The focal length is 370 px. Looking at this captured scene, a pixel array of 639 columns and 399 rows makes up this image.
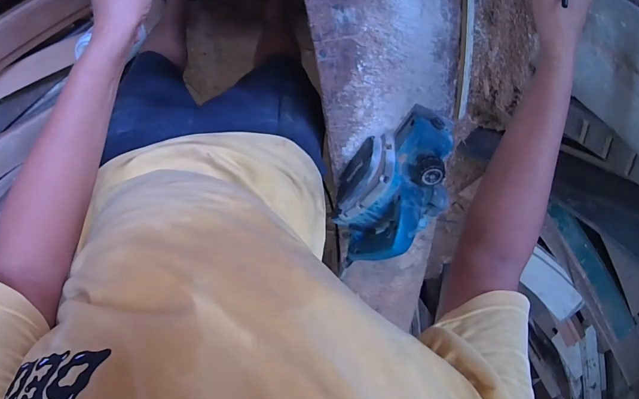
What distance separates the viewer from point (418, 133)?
51.1cm

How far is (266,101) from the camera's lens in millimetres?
571

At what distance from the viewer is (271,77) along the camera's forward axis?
2.188 feet

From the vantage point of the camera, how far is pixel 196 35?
44.48 inches

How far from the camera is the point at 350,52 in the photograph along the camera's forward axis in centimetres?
46.4

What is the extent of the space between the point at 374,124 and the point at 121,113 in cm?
41.4

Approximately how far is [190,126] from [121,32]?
0.253 m

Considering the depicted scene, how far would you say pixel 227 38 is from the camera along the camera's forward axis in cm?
114.6

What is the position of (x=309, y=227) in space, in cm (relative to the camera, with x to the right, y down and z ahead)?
(-1.3, 3.8, 49.0)

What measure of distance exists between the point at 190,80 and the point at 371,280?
37.27 inches

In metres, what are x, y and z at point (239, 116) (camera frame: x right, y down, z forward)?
(-0.120, -0.125, 0.535)

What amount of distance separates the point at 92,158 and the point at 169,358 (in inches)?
8.68

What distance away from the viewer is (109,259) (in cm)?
26.3

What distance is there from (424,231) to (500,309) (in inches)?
17.98

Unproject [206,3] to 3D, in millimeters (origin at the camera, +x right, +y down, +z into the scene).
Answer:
(-358, -651, 1059)

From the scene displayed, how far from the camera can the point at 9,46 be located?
2.403ft

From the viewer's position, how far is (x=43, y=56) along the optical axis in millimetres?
875
